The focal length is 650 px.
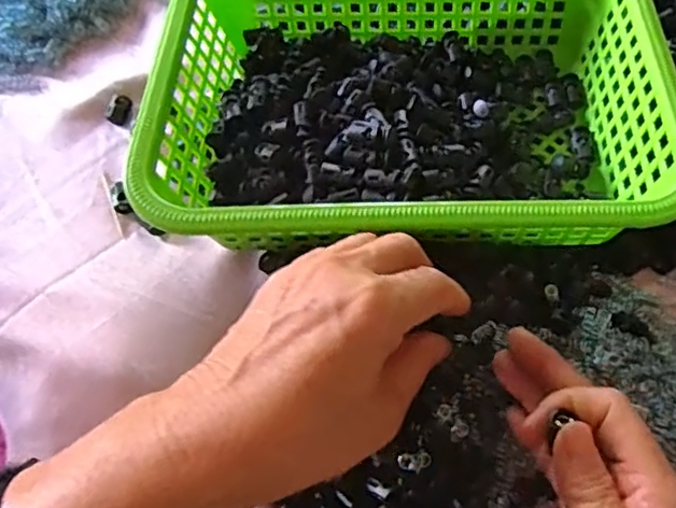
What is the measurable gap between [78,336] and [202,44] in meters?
0.189

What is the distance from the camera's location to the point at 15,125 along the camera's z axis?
47.6 centimetres

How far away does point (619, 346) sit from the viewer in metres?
0.348

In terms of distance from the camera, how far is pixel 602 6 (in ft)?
1.341

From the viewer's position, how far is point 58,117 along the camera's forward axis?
1.562ft

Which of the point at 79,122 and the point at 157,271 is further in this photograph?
the point at 79,122

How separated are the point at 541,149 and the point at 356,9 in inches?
6.43

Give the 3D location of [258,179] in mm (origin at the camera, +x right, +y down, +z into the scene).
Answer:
(-45, -45, 385)

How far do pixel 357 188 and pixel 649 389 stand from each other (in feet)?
0.629

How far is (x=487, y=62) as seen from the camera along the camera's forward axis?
0.443 metres

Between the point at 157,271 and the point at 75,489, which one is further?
the point at 157,271

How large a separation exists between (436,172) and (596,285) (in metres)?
0.116

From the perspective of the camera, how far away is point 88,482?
23.0 centimetres

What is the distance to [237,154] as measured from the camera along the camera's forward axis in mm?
398

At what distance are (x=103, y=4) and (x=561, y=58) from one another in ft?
1.170

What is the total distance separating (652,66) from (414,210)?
17.4cm

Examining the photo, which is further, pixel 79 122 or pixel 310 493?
pixel 79 122

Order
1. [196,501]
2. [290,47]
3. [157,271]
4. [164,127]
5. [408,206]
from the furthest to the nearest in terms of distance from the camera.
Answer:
[290,47] → [157,271] → [164,127] → [408,206] → [196,501]

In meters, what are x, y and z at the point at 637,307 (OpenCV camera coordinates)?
(0.174, 0.031, 0.362)

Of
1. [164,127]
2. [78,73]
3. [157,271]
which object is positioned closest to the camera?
[164,127]

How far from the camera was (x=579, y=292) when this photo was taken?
364 millimetres

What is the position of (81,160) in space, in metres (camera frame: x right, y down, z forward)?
(-0.172, -0.064, 0.457)

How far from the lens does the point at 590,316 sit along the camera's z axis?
0.351m
